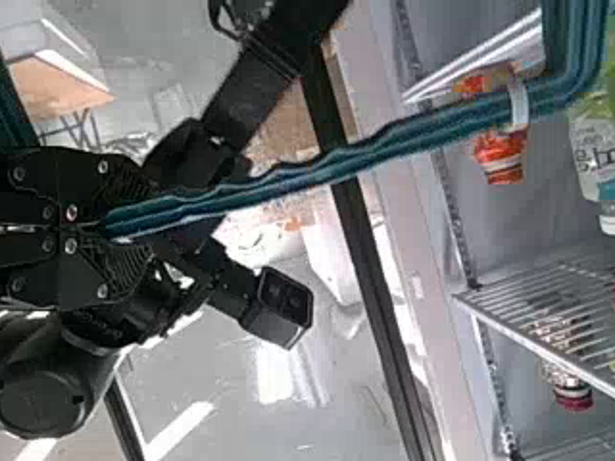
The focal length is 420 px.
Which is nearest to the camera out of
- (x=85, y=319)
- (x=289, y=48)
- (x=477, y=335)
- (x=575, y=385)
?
(x=289, y=48)

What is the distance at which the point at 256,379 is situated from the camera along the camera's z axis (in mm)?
724

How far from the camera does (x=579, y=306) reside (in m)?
0.512

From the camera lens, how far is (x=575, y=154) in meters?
0.367

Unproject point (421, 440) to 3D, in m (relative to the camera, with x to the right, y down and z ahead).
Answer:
(0.186, 0.345, 0.691)

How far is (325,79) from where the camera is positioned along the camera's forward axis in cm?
56.4

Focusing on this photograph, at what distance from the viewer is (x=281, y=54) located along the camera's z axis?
178 mm

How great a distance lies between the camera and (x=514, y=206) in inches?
23.86

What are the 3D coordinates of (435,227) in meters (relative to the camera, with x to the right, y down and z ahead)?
(0.182, -0.004, 0.608)

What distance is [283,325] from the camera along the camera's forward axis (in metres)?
0.285

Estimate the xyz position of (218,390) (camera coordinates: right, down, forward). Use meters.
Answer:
(-0.158, 0.283, 0.727)

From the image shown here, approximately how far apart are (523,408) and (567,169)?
1.197ft

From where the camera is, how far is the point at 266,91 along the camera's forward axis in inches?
7.46

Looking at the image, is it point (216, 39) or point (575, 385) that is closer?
point (575, 385)

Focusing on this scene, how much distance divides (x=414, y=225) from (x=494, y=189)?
0.399 feet

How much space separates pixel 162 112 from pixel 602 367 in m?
0.650

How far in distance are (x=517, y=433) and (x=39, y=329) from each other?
0.680m

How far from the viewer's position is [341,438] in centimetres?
74.1

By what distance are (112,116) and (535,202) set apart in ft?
2.173

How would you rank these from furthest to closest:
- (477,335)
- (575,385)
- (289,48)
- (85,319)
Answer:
1. (477,335)
2. (575,385)
3. (85,319)
4. (289,48)

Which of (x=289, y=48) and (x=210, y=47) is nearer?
(x=289, y=48)

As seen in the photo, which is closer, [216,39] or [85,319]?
[85,319]

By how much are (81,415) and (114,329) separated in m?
0.070
